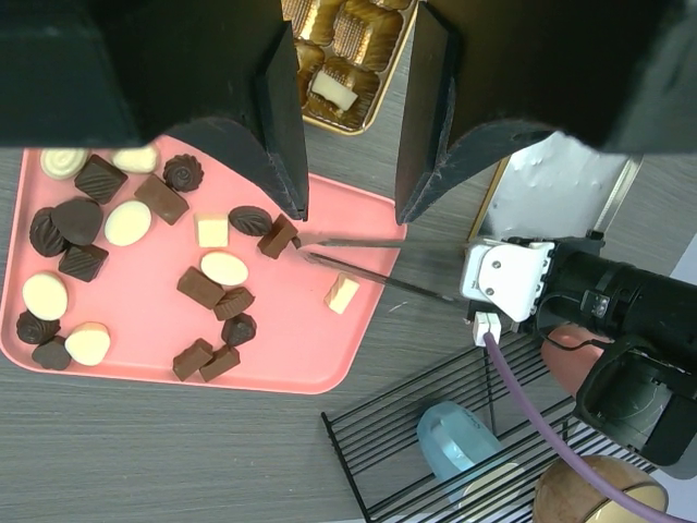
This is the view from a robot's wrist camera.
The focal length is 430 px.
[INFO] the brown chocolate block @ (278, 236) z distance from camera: 35.7 centimetres
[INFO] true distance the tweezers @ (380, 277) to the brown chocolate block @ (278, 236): 11.2 centimetres
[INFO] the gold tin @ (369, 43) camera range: 31.7 centimetres
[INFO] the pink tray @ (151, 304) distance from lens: 36.2 centimetres
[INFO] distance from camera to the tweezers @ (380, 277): 41.4 centimetres
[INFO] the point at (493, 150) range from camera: 8.2 centimetres
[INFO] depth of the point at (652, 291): 28.1 centimetres
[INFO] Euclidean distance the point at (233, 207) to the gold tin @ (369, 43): 16.6 centimetres
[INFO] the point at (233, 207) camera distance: 35.3 centimetres
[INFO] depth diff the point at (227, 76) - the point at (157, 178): -26.1 centimetres
